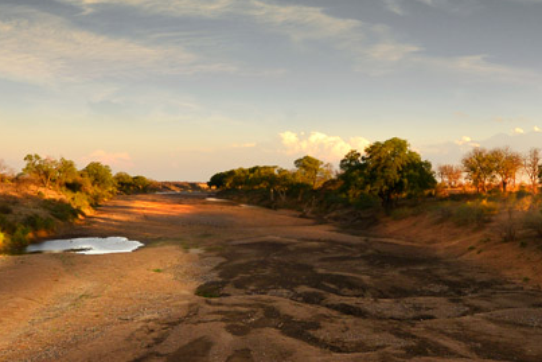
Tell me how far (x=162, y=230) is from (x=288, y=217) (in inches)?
969

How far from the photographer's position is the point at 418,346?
1292 centimetres

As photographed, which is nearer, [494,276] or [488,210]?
[494,276]

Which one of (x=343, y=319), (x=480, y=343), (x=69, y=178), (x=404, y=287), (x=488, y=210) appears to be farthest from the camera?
(x=69, y=178)

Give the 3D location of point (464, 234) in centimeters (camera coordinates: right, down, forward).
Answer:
(1529, 444, 3570)

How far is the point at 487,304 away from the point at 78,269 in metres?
20.8

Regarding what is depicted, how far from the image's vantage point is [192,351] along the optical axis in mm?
12904

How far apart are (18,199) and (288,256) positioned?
1585 inches

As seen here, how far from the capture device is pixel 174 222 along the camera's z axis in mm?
56969

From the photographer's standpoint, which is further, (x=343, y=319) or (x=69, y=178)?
(x=69, y=178)

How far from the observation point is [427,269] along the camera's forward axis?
2574 cm

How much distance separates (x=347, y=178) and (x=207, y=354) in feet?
157

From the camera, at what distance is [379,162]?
2084 inches

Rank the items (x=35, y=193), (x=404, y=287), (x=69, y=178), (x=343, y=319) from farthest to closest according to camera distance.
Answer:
(x=69, y=178)
(x=35, y=193)
(x=404, y=287)
(x=343, y=319)

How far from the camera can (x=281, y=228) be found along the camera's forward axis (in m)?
51.2

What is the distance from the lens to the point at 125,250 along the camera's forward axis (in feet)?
116

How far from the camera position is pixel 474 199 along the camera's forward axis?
4766cm

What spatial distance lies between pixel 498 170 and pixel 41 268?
158 feet

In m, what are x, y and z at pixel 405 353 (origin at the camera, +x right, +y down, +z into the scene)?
(3.70, 4.77, 12.31)

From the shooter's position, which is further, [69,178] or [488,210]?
[69,178]

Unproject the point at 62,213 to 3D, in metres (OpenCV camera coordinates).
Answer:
(-24.30, 4.14, 54.58)

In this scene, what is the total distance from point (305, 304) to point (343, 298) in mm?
2083

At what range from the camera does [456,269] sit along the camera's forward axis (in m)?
25.7
